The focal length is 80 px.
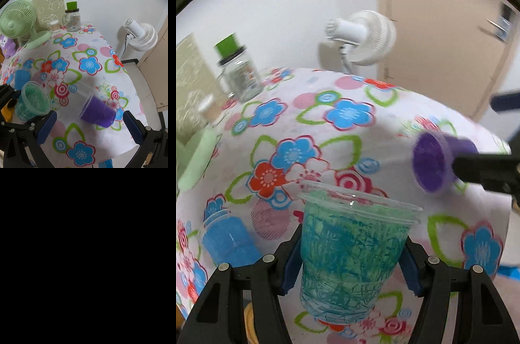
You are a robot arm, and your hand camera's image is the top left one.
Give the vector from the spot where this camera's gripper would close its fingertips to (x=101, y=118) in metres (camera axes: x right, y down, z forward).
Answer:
(0.025, 0.029, 0.027)

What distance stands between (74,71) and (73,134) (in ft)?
0.65

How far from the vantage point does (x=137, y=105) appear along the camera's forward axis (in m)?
0.21

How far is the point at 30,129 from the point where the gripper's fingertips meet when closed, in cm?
9.6

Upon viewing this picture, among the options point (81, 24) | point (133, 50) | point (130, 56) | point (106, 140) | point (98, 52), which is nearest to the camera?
point (106, 140)

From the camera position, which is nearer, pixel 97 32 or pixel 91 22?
pixel 97 32

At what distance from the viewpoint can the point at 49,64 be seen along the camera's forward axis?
0.29 m

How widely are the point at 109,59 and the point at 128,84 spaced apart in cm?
12.0

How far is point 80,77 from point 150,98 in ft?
4.13

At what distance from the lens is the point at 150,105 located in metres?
0.87

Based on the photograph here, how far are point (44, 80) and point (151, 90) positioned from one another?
140.3cm

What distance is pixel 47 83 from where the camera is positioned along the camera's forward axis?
256 mm

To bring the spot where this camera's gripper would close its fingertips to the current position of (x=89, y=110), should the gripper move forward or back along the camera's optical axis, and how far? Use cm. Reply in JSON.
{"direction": "forward", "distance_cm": 2.3}

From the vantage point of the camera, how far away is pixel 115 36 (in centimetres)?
62.4

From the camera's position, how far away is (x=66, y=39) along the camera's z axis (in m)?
0.35

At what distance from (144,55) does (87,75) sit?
3.882 ft

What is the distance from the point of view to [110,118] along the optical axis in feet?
0.51

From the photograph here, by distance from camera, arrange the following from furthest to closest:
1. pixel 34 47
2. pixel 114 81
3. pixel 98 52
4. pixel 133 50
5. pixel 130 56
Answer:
pixel 130 56
pixel 133 50
pixel 34 47
pixel 98 52
pixel 114 81

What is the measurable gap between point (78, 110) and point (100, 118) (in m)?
0.08

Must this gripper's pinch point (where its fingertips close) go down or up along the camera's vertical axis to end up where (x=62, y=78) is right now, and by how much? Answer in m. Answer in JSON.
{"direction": "up", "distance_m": 0.061}

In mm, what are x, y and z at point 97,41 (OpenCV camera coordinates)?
(61, -199, 335)

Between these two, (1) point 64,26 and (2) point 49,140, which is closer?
(2) point 49,140

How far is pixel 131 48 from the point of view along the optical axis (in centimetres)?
83.7

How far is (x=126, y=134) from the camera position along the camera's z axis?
0.18 metres

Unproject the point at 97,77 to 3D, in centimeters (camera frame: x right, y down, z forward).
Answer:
(4.4, -2.0, 25.5)

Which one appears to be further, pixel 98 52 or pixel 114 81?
pixel 98 52

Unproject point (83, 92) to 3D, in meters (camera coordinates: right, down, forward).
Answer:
(-0.003, 0.025, 0.237)
